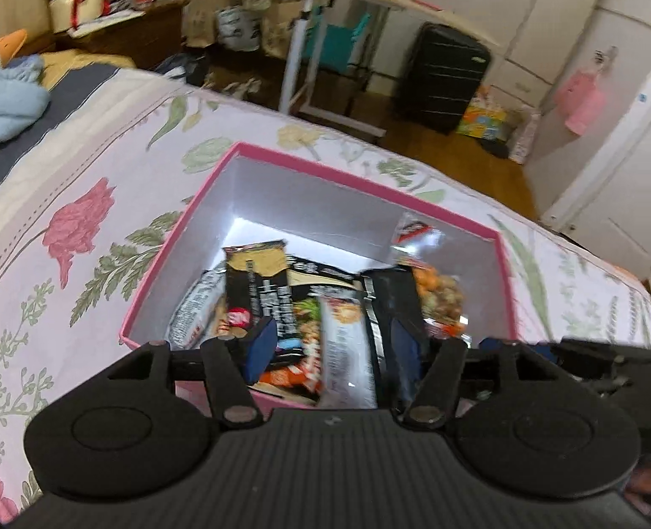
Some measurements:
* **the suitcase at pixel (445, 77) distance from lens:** 119.9 cm
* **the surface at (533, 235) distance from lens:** 47.9 cm
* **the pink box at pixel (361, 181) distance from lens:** 28.5 cm
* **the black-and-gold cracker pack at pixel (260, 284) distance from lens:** 25.4 cm
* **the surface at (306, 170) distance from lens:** 28.6 cm
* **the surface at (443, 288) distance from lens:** 30.2 cm
